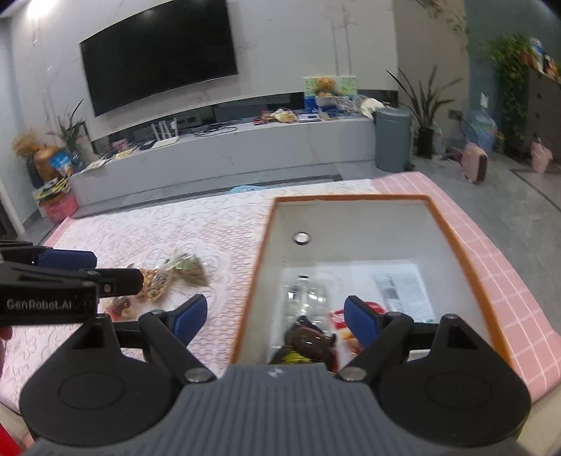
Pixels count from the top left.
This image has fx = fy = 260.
<question>Please report the distance between the lens and the orange-rimmed box @ (452, 239). Don't use digits.</question>
<answer>Nine inches</answer>
<question>how far is it the grey bin @ (391, 137) to the long grey TV bench @ (228, 147)
Don't use digits.</question>
<answer>Forty-two inches</answer>
<question>The long grey TV bench @ (228, 147) or the grey bin @ (391, 137), farther from camera?</question>
<answer>The long grey TV bench</answer>
<question>From where this photo was taken, how far away is point (223, 256)? Don't use digits.</question>
<answer>Eighteen inches</answer>
<question>Could you estimate how far the brownish bag @ (187, 270) is from the camera? Don't use digits.</question>
<answer>Fifteen inches</answer>
<question>Depth to point (81, 268), please. Don't use digits.</question>
<answer>Seven inches</answer>
<question>how far between point (81, 268) and the orange-rimmed box @ (452, 239)
Don't use digits.</question>
<answer>Fourteen inches</answer>
<question>Along the viewing direction, how far away is point (204, 382)? Don't use digits.</question>
<answer>Two inches</answer>
